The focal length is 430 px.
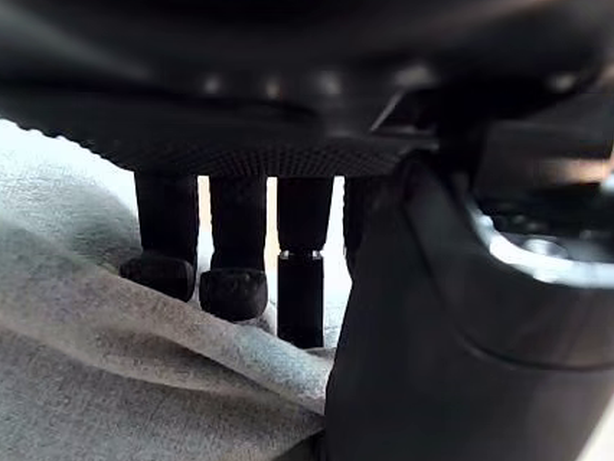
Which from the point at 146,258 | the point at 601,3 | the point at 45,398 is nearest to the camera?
the point at 601,3

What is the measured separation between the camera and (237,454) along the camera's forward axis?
8.1cm

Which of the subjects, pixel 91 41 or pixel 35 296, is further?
pixel 35 296

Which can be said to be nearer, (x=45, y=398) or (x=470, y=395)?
(x=470, y=395)

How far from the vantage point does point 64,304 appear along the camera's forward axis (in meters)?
0.078

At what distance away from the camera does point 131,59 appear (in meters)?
0.048

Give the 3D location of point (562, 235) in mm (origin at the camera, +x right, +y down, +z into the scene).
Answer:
(32, 1, 56)

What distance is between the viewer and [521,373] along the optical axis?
4.8cm

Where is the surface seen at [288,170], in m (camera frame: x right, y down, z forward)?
(-0.003, -0.010, 0.076)

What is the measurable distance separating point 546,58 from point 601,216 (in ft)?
0.070

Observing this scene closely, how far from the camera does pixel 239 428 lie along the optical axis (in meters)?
0.083

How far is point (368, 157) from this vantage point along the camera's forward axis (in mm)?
67

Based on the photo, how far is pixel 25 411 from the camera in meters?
0.074

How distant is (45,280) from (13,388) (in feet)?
0.071

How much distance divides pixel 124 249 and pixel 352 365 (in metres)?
0.067

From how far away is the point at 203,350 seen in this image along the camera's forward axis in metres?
0.078

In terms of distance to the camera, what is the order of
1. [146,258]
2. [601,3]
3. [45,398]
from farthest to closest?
[146,258]
[45,398]
[601,3]

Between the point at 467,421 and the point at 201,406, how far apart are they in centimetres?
5.3

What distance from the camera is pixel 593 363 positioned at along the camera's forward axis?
4.8cm

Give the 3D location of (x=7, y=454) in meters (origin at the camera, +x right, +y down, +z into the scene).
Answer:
(-0.056, 0.041, 0.072)

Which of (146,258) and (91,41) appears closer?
(91,41)

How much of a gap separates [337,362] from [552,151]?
40 mm
